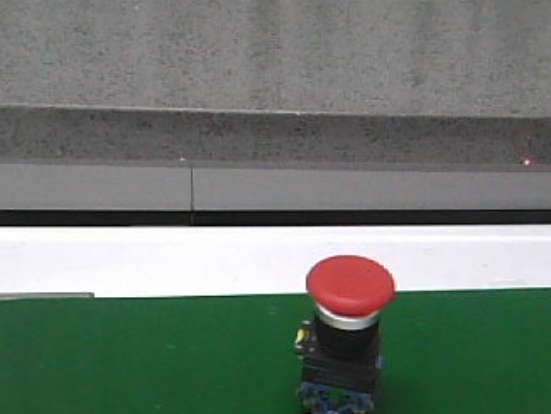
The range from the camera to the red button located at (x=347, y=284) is 35.4 centimeters.
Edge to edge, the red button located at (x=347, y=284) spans 3.8 centimeters.
